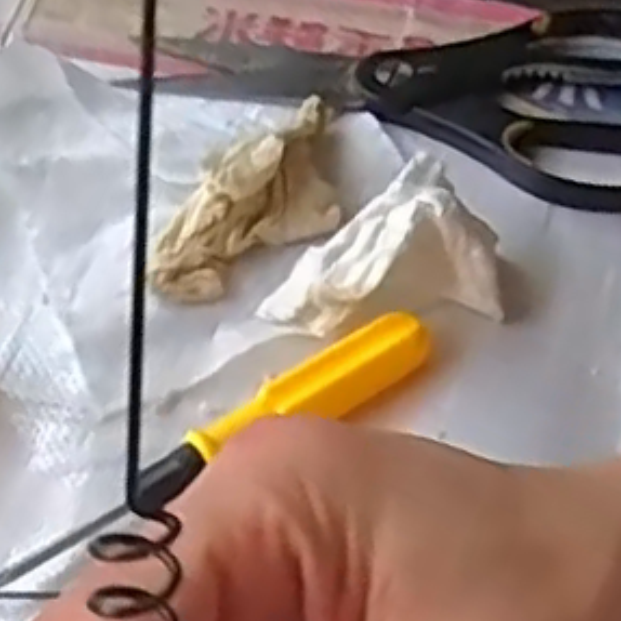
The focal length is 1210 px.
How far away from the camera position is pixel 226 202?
1.293 ft

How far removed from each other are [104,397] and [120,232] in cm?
7.2

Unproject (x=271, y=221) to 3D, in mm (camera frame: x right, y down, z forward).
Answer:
(-13, -30, 405)

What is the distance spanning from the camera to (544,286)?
39.7 cm

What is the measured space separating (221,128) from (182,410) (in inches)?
4.90

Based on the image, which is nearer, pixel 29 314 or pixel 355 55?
pixel 29 314

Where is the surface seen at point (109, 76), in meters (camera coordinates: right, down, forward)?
(-0.078, -0.091, 0.465)

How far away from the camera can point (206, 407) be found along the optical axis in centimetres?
36.7

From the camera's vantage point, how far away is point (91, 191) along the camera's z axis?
1.383 ft

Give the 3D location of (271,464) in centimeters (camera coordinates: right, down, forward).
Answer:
(-0.6, 2.5, 20.1)

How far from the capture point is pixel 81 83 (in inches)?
17.53

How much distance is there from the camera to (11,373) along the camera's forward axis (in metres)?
0.379

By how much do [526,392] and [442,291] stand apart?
0.041 meters

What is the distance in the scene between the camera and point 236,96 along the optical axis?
0.461 meters

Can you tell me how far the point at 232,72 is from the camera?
0.472 m

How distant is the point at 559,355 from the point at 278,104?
5.75 inches

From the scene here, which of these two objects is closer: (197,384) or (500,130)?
(197,384)

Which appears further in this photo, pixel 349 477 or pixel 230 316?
pixel 230 316

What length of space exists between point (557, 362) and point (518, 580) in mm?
188

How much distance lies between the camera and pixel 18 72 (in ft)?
1.498

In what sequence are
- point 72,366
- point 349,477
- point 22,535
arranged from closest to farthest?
point 349,477 < point 22,535 < point 72,366

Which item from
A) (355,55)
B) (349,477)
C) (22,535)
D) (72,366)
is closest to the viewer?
(349,477)

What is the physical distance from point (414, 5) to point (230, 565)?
356 mm
